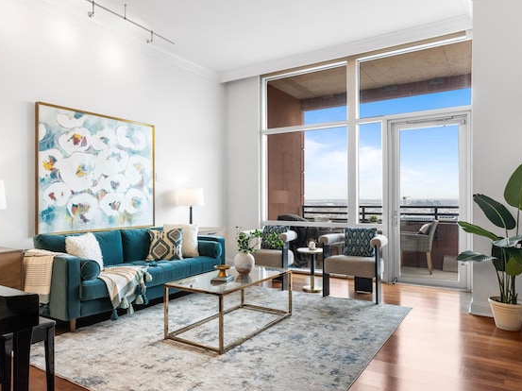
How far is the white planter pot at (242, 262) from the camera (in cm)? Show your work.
Edge pixels: (243, 251), (243, 275)
Physical span ≈ 21.9 cm
Apparent span = 275 - 251 = 24 px
Focal length ≈ 380 px
Depth = focal length · physical span / apparent span = 380 · 21.9 / 24 = 346.8 cm
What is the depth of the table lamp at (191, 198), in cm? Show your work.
Edge pixels: (176, 197), (204, 197)
Physical span ≈ 39.6 cm
Apparent span = 204 - 176 = 28 px
Depth = focal length · physical span / apparent span = 380 · 39.6 / 28 = 537.4 cm
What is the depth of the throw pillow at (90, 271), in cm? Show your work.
Edge pixels: (90, 259), (90, 280)
Physical span ≈ 18.3 cm
Apparent span = 280 - 259 = 21 px
Depth = focal length · physical span / apparent span = 380 · 18.3 / 21 = 331.1 cm
